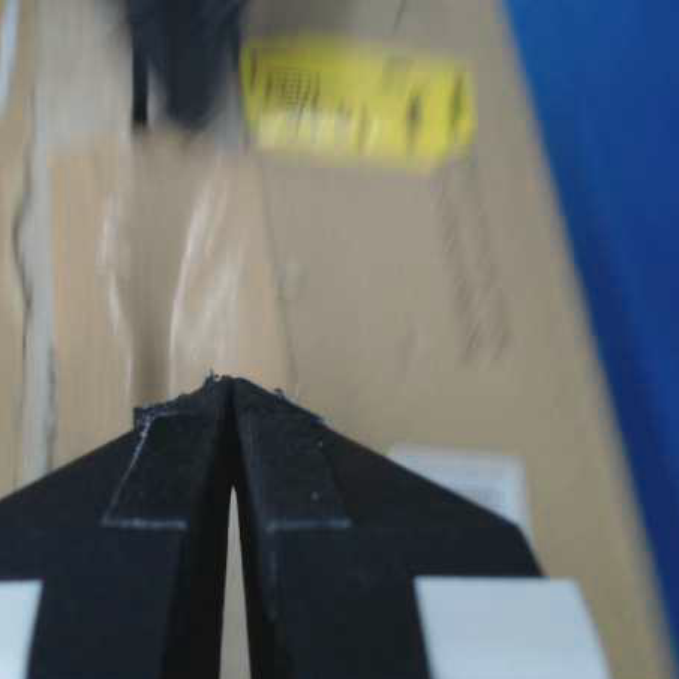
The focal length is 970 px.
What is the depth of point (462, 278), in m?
0.236
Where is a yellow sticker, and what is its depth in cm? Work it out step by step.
Position in the image: (330, 98)
Edges: (242, 87), (473, 117)
Apparent span = sqrt((473 - 242)^2 + (117 - 87)^2) = 233 px
Physical span ≈ 6.4 cm
Depth = focal length * physical span / apparent span = 970 * 6.4 / 233 = 26.6 cm
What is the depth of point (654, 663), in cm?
20.8
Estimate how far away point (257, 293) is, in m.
0.222
